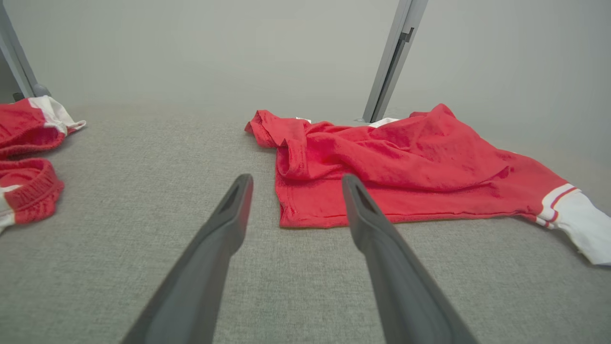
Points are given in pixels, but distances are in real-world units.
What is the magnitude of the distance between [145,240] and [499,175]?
0.39m

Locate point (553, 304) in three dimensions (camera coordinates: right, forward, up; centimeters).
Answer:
(20.9, 17.8, -11.5)

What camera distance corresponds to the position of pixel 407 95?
67.8cm

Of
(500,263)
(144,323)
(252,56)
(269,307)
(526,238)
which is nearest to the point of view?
(144,323)

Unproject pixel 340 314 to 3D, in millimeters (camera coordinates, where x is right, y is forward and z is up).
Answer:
(25, 158, -101)

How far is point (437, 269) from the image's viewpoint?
7.52 inches

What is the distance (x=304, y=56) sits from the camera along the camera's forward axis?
24.02 inches

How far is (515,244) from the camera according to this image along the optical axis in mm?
221

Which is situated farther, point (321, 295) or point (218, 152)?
point (218, 152)

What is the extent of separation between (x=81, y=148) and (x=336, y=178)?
0.30 m

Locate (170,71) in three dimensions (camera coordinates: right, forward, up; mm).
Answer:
(-365, 632, 261)

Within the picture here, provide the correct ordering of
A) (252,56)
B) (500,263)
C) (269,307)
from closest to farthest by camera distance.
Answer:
(269,307)
(500,263)
(252,56)

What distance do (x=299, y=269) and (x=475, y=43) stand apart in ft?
2.40

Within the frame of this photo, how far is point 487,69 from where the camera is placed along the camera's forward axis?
62.5 centimetres

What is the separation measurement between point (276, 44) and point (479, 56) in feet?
1.79

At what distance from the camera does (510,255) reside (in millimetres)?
210

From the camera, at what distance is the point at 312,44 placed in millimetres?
594

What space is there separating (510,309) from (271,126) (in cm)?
29.4

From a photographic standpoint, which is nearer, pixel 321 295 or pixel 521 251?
pixel 321 295

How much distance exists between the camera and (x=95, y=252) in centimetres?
16.9

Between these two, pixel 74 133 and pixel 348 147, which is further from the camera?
pixel 74 133

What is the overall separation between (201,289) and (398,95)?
2.400 ft

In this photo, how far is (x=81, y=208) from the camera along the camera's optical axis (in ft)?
0.65
